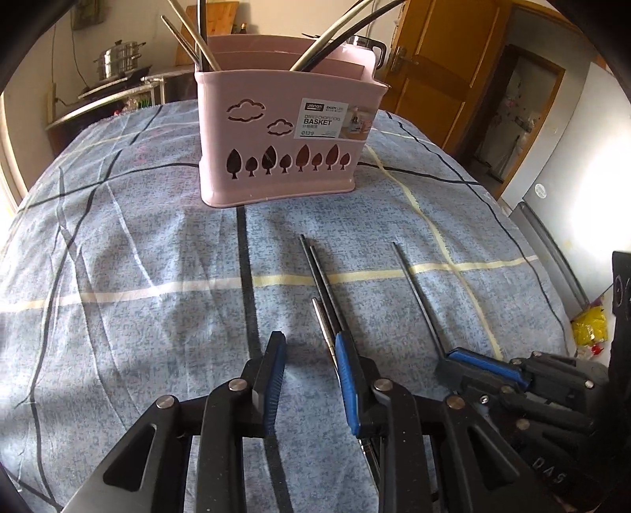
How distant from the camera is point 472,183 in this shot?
31.6 centimetres

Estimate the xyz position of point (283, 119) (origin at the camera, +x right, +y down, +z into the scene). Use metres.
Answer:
(-0.021, -0.112, 0.146)

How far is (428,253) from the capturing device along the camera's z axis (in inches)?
7.42

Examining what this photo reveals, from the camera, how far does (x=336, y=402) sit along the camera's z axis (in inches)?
4.47

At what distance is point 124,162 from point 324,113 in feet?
0.785

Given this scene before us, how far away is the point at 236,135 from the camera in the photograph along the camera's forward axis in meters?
0.144

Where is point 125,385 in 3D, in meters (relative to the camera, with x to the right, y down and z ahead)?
(-0.101, 0.059, 0.092)

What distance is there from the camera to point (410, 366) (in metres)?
0.131

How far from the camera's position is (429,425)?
62 millimetres

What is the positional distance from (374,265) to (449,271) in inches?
2.83

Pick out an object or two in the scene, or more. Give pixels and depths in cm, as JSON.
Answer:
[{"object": "pink basket", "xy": [284, 157], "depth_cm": 17.6}]

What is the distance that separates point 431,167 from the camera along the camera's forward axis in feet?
1.029

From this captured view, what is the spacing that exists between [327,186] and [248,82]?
12.0 cm

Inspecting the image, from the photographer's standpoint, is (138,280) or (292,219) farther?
(292,219)

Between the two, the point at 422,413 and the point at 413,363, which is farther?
the point at 413,363

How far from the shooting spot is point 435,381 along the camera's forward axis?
12.7 cm

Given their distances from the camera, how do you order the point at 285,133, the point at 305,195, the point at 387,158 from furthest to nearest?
the point at 387,158 → the point at 305,195 → the point at 285,133

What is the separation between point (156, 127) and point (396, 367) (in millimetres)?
433
